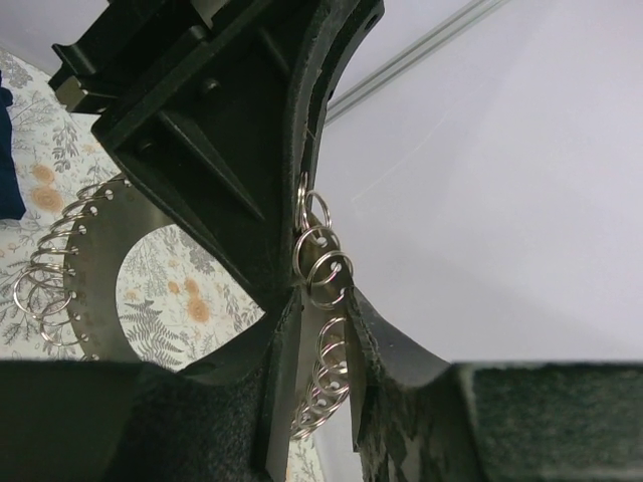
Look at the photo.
pixel (337,456) vs pixel (163,89) nearer: Pixel (163,89).
pixel (173,83) distance from viewpoint: 11.6 cm.
pixel (168,100) observed depth: 11.8 cm.
pixel (199,132) camera range: 13.1 cm.
